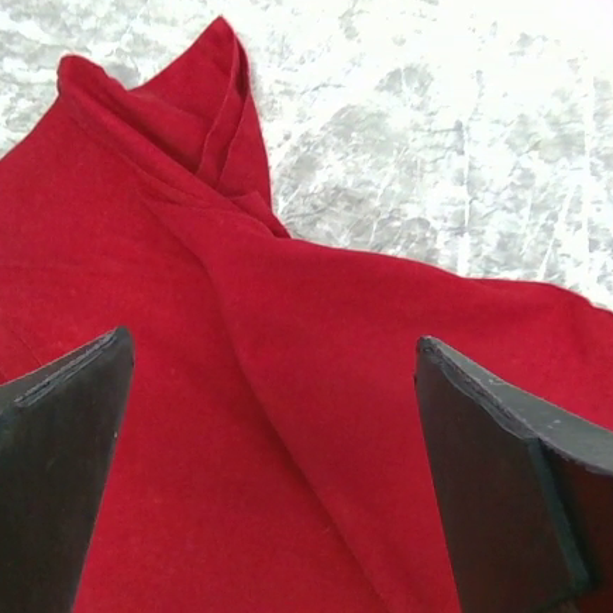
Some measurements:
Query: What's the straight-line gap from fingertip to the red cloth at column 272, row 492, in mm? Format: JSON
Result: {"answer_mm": 215}
